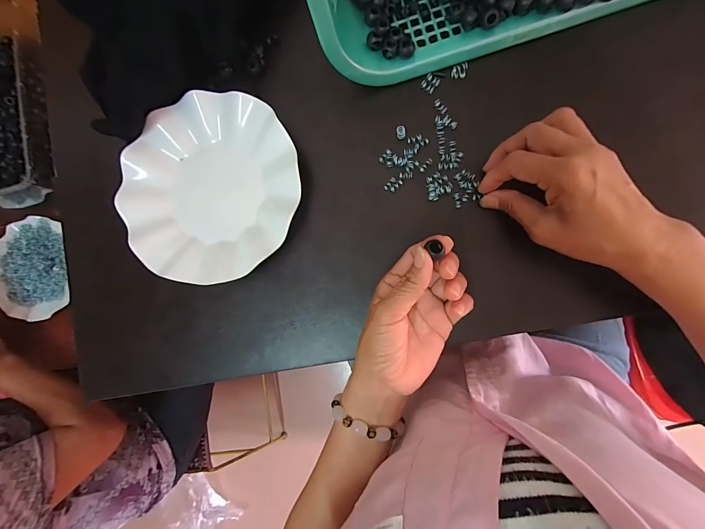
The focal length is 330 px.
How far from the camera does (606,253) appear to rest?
0.237 metres

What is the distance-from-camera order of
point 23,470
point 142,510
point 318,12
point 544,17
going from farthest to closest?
point 142,510 > point 23,470 > point 544,17 > point 318,12

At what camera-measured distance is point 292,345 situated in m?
0.325

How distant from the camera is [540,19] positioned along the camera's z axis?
0.293 meters

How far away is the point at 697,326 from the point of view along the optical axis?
239 mm

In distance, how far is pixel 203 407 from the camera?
715mm

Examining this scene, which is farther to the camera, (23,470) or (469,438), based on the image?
(23,470)

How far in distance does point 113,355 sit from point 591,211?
0.464 meters

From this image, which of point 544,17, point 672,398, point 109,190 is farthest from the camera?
point 672,398

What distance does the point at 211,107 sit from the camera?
1.088ft

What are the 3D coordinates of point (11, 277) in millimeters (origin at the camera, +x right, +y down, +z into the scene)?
(-580, 23, 564)

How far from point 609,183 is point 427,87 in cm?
17.6

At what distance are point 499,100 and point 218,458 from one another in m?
0.904

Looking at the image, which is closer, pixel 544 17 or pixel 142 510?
pixel 544 17

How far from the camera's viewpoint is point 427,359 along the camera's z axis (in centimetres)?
27.9

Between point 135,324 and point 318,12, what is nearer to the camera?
point 318,12

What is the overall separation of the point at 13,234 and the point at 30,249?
0.048 meters

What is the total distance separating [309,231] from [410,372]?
157 mm

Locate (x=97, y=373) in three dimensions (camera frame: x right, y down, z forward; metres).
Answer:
(-0.279, 0.119, 0.362)

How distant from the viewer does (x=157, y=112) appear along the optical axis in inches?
13.11

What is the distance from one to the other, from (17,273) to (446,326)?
27.52 inches

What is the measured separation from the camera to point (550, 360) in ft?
1.259

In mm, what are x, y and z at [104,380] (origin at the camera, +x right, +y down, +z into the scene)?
(-269, 126, 360)
